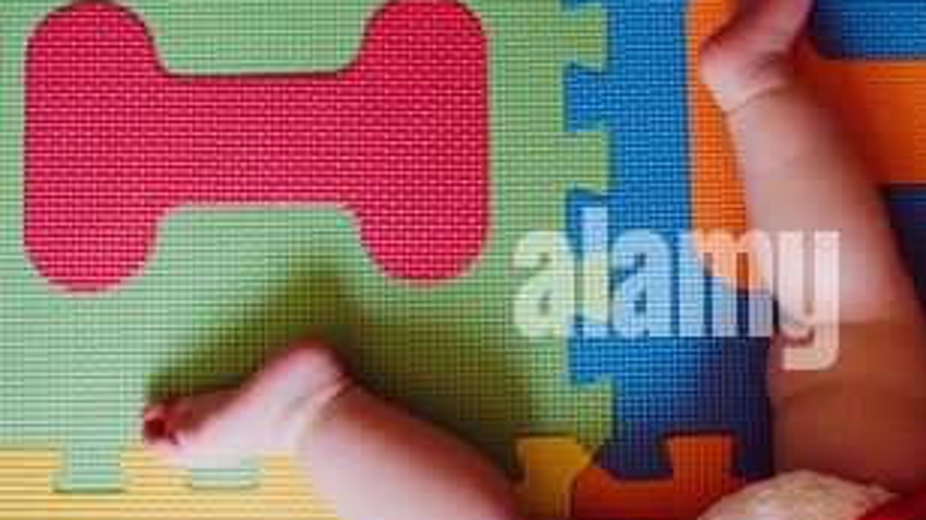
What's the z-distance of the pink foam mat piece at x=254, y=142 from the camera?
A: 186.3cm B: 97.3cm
B

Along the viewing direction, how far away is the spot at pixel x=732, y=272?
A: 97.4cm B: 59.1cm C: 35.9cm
A

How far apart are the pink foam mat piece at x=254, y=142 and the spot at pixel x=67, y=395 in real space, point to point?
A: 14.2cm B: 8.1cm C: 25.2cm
A

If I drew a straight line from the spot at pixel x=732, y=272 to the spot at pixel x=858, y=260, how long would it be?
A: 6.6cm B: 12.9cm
A

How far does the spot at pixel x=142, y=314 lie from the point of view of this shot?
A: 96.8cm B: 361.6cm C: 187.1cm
A

